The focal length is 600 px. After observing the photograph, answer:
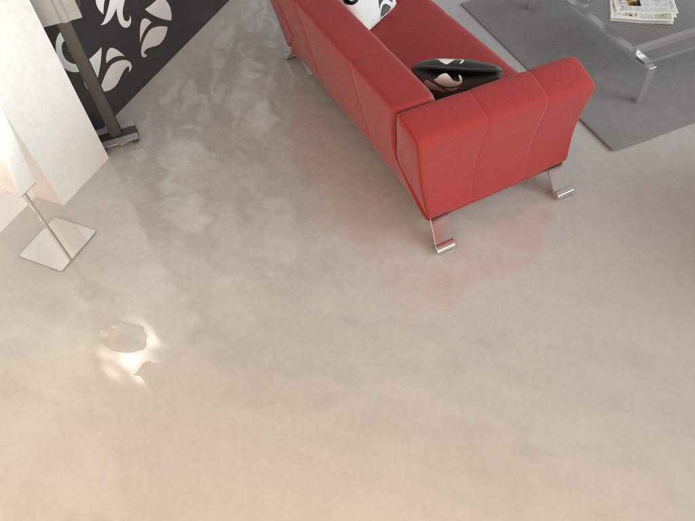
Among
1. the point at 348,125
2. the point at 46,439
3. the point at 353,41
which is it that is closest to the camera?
the point at 46,439

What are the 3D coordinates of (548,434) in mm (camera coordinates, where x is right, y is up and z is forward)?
(775, -672, 2325)

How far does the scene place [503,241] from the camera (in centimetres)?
292

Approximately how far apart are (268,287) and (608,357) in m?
1.52

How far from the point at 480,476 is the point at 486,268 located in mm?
979

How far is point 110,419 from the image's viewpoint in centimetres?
248

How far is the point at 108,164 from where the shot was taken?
3.45 metres

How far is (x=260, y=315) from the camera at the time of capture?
108 inches

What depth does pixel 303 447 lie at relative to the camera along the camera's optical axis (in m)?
2.36

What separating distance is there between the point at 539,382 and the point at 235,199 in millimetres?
1781

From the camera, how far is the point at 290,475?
2292mm

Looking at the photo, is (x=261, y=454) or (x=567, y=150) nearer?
(x=261, y=454)

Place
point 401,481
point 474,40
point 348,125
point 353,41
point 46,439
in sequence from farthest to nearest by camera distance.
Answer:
point 348,125 → point 474,40 → point 353,41 → point 46,439 → point 401,481

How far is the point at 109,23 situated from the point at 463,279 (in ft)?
8.18

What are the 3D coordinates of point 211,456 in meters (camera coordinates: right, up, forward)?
(-0.53, -0.77, 2.36)

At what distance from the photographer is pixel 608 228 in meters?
2.92

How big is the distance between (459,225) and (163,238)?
1.50 meters

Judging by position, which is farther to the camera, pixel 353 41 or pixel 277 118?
pixel 277 118

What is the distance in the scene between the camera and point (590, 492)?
2.18m

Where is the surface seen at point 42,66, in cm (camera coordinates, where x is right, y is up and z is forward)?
(-146, 93, 289)

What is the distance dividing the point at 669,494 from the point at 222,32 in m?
3.78

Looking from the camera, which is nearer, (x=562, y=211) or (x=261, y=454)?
(x=261, y=454)

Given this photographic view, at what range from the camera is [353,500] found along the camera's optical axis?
7.29 ft
